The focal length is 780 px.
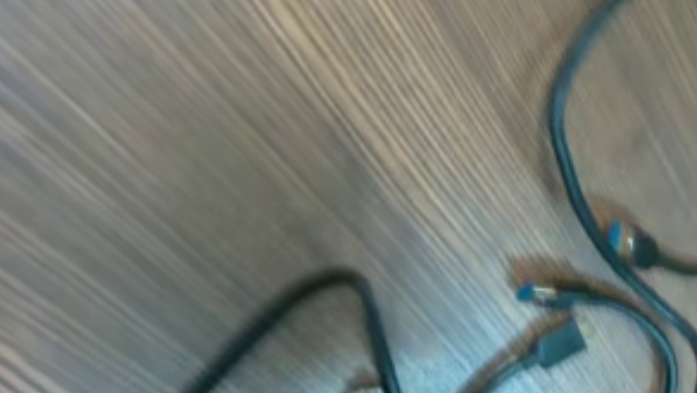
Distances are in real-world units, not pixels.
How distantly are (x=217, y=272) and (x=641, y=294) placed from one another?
187 millimetres

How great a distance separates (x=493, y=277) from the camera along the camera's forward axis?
30.6 centimetres

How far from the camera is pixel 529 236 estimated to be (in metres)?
0.304

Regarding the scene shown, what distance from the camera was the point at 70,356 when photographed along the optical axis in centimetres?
26.4

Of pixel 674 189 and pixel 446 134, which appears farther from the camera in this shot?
pixel 674 189

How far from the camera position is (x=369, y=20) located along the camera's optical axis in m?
0.254

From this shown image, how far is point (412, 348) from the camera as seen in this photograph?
12.02 inches

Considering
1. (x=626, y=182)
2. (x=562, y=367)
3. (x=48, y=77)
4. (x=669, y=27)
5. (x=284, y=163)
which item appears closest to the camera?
(x=48, y=77)

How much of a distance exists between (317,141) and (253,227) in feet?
0.115

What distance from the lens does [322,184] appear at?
269mm

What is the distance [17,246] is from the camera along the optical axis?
247mm

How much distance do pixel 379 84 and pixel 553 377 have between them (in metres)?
0.160

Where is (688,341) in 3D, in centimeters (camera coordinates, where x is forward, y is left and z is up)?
(35.7, -16.6, -7.2)

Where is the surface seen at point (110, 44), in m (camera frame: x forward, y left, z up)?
(0.235, 0.065, 0.043)

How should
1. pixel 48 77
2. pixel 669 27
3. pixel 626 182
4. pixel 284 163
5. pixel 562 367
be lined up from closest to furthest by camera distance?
pixel 48 77
pixel 284 163
pixel 669 27
pixel 626 182
pixel 562 367

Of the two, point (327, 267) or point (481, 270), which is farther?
point (481, 270)

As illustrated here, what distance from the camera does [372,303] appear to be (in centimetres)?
29.2

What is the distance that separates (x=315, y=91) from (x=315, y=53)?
0.012 meters

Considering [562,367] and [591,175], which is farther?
[562,367]

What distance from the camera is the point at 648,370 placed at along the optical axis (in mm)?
356

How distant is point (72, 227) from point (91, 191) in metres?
0.012

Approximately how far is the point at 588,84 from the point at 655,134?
4.4 cm

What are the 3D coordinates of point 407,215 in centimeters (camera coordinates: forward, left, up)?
(28.4, -2.2, -0.7)
